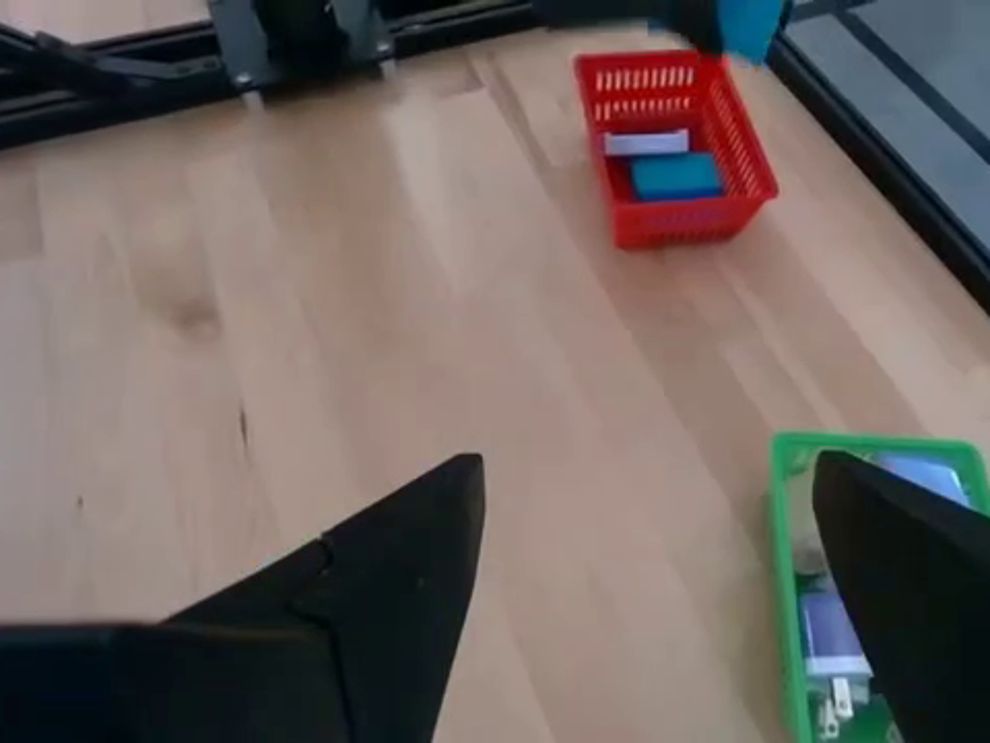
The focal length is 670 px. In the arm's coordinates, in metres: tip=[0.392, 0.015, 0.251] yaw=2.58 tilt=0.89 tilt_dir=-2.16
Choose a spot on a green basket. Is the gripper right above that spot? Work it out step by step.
Green basket: at (797, 444)
Going straight down, the gripper lands at: (596, 671)
Offset right in the picture ≈ 0.103 m
Offset up in the picture ≈ 0.104 m
Picture right, in the arm's axes = (cos(yaw), sin(yaw)) = (cos(2.58), sin(2.58)) = (-0.846, 0.533)
Picture up, in the arm's axes = (-sin(yaw), cos(yaw)) = (-0.533, -0.846)
Move = offset right × picture right + offset up × picture up = 0.103 × (-0.846, 0.533) + 0.104 × (-0.533, -0.846) = (-0.143, -0.033) m
New position = tip + move = (0.392, 0.015) + (-0.143, -0.033) = (0.249, -0.018) m
Length of the move = √((-0.143)² + (-0.033)²) = 0.147 m
Lined up (within 0.02 m)? 0.147 ≥ 0.02, so no
